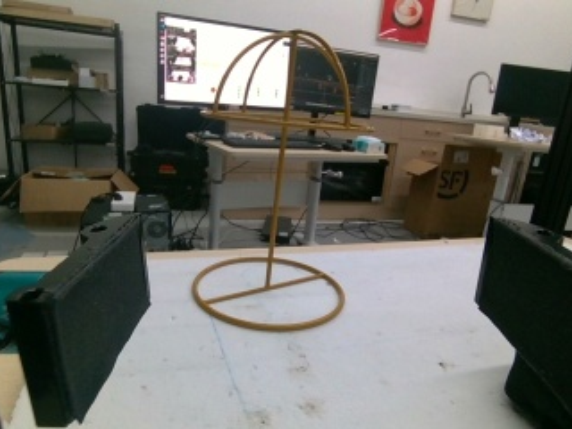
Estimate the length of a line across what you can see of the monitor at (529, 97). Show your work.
Physical size ≈ 34.6 cm
Opposite edges: (526, 117), (535, 68)
Apparent size = √((535 − 526)² + (117 − 68)²) = 50 px
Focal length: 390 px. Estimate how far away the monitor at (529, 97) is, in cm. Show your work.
Depth = focal length × physical size ÷ apparent size = 390 × 34.6 ÷ 50 = 269.9 cm
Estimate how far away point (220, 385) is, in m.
0.27
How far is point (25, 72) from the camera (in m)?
2.78
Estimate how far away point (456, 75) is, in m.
3.37
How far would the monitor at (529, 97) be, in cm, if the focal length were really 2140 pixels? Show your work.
Depth = focal length × physical size ÷ apparent size = 2140 × 34.6 ÷ 50 = 1480.9 cm
